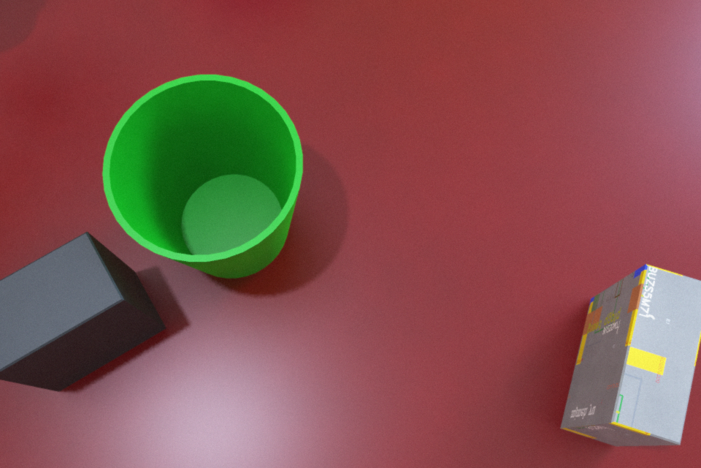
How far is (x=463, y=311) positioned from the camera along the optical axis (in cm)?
41.2

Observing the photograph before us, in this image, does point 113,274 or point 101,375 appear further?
point 101,375

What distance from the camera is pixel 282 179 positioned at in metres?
0.392

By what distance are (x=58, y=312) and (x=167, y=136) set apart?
0.332 ft

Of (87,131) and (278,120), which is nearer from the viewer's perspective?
(278,120)

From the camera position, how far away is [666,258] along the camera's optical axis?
420 mm

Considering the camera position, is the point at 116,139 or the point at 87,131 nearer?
the point at 116,139

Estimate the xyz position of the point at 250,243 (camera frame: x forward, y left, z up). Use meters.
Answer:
(0.327, 0.044, -0.004)

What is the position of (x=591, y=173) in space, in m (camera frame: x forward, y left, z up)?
(0.434, -0.138, 0.035)

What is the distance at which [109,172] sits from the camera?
0.337m

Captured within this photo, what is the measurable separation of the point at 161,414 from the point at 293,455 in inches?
2.87

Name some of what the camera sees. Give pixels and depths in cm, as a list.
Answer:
- box (71, 315): 32.9 cm

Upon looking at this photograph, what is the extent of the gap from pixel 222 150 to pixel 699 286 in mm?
244

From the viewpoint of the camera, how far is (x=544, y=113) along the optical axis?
1.459 feet

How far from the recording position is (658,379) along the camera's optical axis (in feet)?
1.057

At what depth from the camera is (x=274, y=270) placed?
418mm

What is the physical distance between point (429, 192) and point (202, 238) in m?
0.130

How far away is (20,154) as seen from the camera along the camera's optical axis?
43.7 cm
